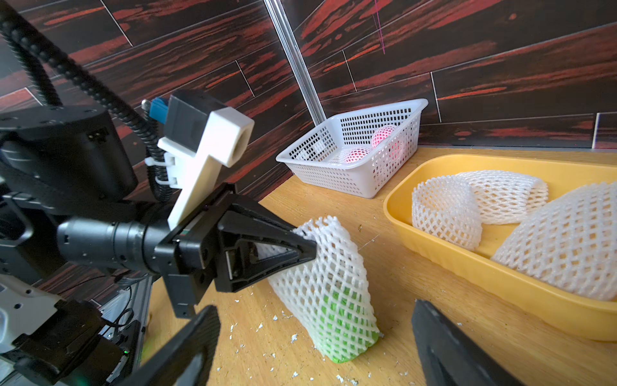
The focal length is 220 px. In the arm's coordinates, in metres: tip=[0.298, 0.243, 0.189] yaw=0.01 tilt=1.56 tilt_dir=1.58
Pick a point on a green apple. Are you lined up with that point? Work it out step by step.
Green apple: pixel (346, 329)
Spot straight below the gripper: below the image
Error right in the image: about -0.016 m
Error up in the image: about 0.064 m
Image right, in the arm's axes = (cos(yaw), sin(yaw)) = (cos(0.01), sin(0.01)) = (1.000, 0.010)
Image up, in the arm's axes = (-sin(yaw), cos(yaw)) = (-0.010, 1.000)
Move = error right * image right + error up * image up = -0.016 * (1.000, 0.010) + 0.064 * (-0.010, 1.000) = (-0.017, 0.064) m
New position = tip + move = (0.298, 0.243) + (-0.017, 0.064) = (0.281, 0.307) m
Length of the move = sqrt((-0.017)^2 + 0.064^2) = 0.066 m
Lined up (within 0.02 m)? 0.066 >= 0.02, so no
